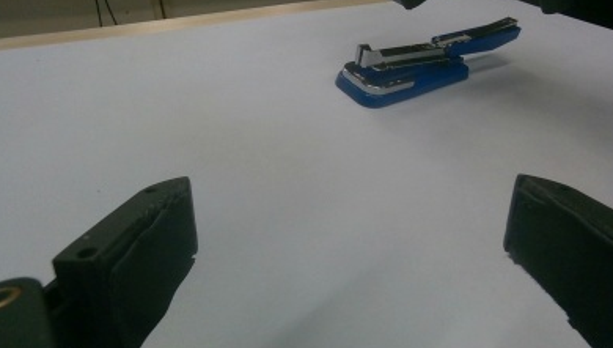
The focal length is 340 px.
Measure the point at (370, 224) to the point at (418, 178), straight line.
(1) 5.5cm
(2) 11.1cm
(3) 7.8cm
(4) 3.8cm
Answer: (1) 5.5cm
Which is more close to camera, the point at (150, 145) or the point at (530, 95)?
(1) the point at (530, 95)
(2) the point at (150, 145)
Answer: (2) the point at (150, 145)
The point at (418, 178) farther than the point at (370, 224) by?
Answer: 3.0cm
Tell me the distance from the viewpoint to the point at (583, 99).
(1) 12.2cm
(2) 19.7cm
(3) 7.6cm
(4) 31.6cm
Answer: (4) 31.6cm
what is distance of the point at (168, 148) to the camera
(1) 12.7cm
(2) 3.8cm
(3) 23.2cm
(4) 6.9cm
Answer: (3) 23.2cm
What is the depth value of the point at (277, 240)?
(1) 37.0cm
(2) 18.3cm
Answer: (2) 18.3cm
